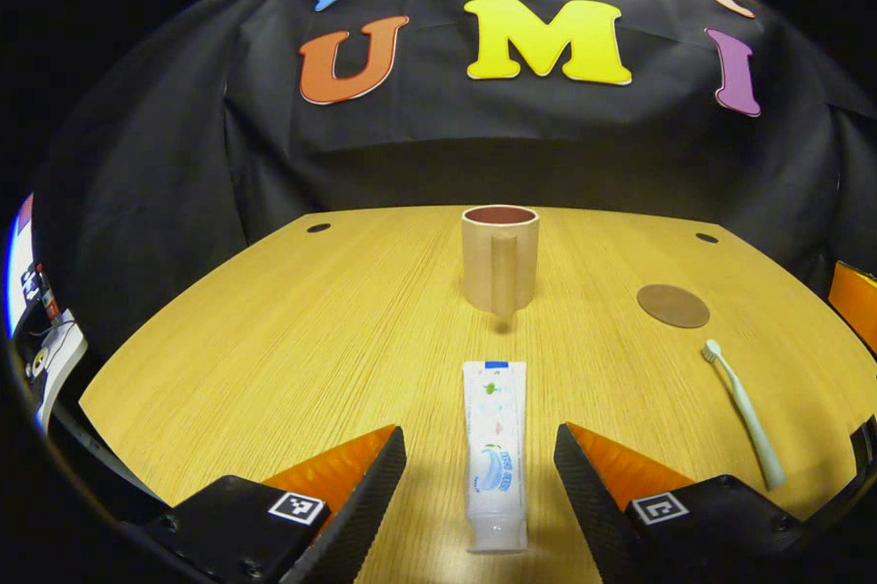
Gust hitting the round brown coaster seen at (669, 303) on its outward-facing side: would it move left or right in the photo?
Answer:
left
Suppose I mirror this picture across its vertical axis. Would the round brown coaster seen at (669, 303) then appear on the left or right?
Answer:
left
